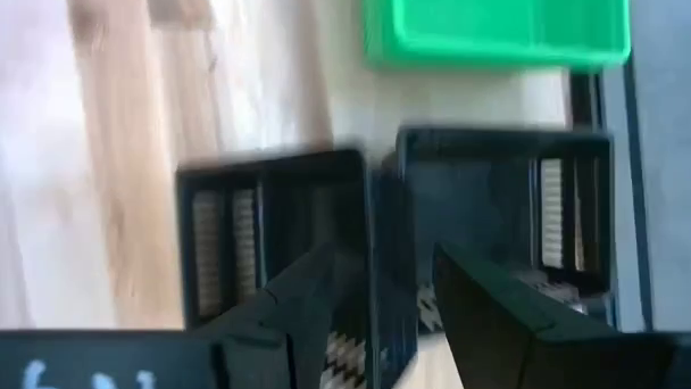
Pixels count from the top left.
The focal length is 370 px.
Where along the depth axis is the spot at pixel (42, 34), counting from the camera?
21.4 cm
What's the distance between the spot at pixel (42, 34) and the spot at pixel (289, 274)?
24.1 cm
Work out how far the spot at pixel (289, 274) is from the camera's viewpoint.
8.0 cm
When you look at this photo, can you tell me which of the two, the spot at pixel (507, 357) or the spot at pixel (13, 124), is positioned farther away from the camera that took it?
the spot at pixel (13, 124)
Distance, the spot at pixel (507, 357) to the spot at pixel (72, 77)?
26.7 cm
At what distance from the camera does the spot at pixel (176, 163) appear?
24.1 cm
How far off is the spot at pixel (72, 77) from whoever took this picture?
22.0 cm
